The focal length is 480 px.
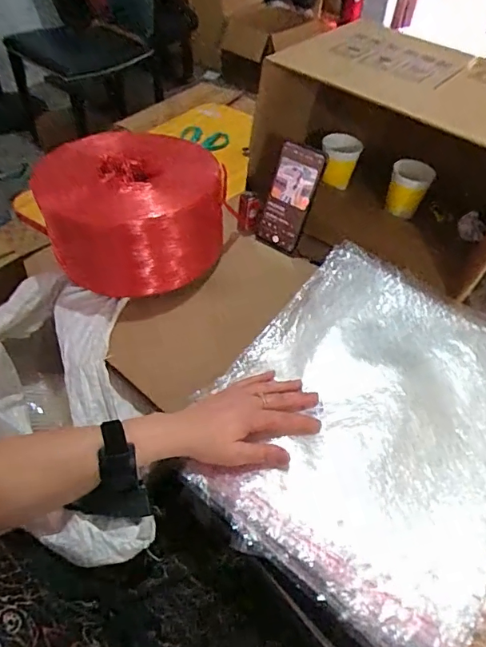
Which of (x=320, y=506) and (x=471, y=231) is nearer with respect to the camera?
(x=320, y=506)

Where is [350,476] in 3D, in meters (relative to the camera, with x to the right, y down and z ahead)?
(0.114, 0.162, 0.513)

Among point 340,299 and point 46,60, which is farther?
point 46,60

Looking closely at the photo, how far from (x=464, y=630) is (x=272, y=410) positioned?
26.6cm

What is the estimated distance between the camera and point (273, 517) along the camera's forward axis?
486mm

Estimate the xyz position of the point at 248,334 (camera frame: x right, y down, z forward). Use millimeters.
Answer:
(9, 15, 695)

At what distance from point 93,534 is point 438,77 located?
2.438 feet

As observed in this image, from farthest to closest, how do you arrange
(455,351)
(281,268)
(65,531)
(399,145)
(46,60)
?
(46,60), (399,145), (281,268), (455,351), (65,531)

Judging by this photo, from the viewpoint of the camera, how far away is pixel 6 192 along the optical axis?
6.567 feet

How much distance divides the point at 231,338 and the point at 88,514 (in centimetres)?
29.4

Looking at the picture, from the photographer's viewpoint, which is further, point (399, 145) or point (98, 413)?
point (399, 145)

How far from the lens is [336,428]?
55.7cm

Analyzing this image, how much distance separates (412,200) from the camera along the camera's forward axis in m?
0.835

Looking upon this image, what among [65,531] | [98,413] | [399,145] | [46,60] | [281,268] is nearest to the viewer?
[65,531]

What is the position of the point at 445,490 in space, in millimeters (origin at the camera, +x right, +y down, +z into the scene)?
(214, 177, 511)

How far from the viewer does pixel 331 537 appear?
46.8cm

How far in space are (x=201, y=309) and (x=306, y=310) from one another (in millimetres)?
146

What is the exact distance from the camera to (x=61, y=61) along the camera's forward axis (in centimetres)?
175.1

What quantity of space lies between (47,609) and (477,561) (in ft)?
1.273

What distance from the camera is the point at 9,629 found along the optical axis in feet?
0.852

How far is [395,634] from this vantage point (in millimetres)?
429

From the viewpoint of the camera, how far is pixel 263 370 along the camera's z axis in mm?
600

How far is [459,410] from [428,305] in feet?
0.539
